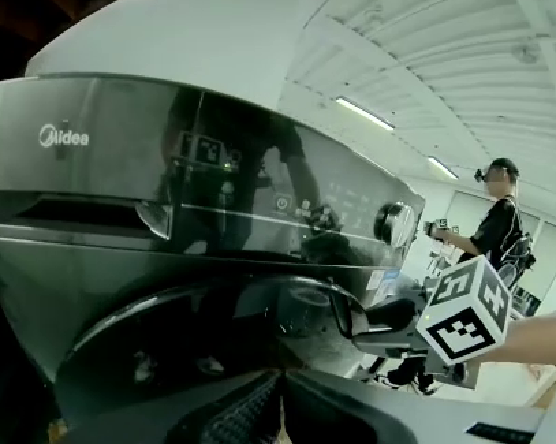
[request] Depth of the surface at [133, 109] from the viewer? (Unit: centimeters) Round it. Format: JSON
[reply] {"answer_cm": 13}
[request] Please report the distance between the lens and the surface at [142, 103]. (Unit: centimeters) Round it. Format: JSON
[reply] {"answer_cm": 13}
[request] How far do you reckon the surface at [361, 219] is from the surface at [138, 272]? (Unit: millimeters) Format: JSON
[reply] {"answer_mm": 248}
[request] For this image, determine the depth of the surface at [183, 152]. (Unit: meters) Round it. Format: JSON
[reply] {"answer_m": 0.15}
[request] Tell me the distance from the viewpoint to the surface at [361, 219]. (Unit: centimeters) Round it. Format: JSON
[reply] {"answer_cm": 25}
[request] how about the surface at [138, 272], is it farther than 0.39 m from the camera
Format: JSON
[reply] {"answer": false}
